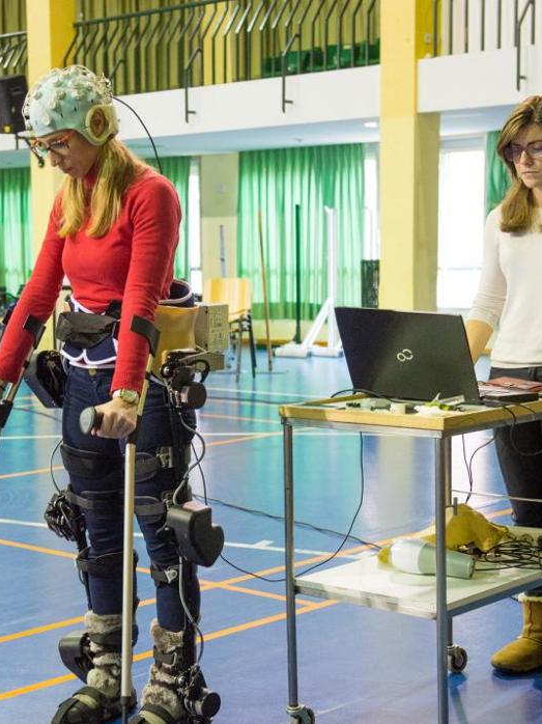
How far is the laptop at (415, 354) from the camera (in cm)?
308.6
